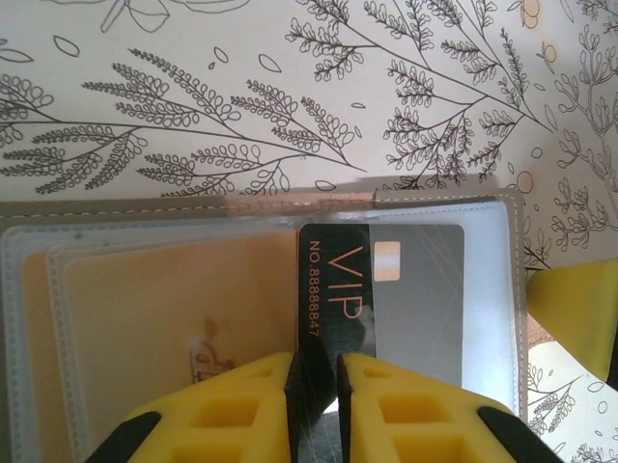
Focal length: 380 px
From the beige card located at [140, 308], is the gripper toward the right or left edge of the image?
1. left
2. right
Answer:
2
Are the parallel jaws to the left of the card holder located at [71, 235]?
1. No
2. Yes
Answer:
1
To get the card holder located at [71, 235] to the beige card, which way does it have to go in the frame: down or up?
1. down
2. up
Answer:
1
